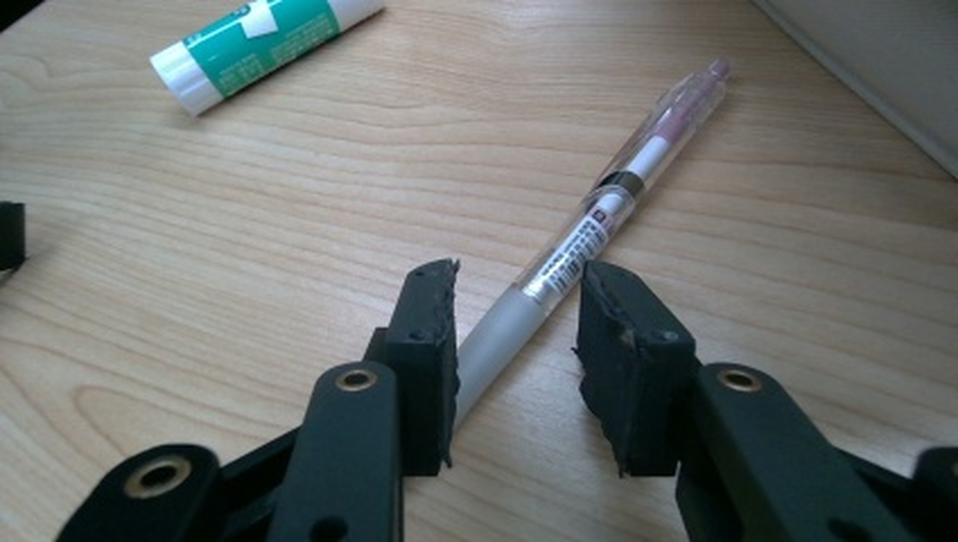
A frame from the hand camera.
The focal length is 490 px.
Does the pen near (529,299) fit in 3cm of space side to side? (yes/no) yes
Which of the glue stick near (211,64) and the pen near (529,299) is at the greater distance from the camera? the glue stick
